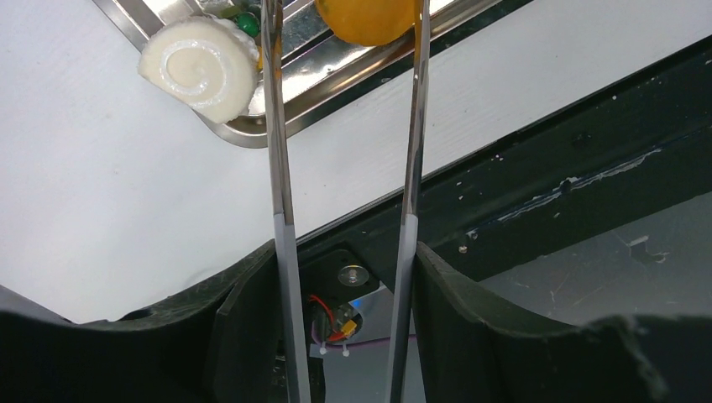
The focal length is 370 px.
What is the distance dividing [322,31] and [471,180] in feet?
0.53

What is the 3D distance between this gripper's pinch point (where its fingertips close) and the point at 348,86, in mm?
131

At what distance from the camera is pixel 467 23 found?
21.5cm

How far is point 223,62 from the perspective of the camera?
20.1 cm

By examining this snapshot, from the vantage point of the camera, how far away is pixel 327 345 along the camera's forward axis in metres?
0.44

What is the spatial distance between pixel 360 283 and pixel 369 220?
0.08 metres

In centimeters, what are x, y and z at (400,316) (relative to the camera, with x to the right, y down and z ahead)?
(1.3, 3.7, 12.1)

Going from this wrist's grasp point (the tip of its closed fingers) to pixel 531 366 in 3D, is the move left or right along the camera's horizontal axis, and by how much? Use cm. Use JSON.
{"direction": "right", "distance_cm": 2.7}

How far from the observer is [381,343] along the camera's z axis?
1.421 ft

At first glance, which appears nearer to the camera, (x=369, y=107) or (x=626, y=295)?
(x=369, y=107)

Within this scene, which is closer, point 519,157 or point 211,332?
point 211,332

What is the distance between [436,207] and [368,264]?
9.1cm

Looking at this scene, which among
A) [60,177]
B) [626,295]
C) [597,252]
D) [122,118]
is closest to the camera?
[122,118]

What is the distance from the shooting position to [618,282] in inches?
14.84

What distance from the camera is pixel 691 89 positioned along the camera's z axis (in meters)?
0.25

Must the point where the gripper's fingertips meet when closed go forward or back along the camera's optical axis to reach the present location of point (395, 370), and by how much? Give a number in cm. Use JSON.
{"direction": "back", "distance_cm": 3.6}

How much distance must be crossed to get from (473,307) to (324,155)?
218 millimetres

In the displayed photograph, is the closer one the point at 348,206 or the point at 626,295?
the point at 348,206

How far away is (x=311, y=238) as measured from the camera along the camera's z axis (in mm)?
337

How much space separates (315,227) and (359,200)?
5.0 cm

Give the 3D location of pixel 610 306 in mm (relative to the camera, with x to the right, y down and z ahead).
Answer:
(277, 111, 400)

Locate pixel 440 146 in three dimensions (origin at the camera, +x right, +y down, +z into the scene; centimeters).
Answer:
(6.1, -4.5, 27.9)

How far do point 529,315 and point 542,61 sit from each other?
220 millimetres

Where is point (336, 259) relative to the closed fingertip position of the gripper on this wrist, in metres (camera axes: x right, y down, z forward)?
(-0.019, 0.035, 0.198)

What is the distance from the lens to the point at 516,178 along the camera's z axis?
0.30 m

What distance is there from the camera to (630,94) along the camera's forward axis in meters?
0.25

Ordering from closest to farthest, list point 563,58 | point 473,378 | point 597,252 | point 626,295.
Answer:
point 473,378 < point 563,58 < point 597,252 < point 626,295
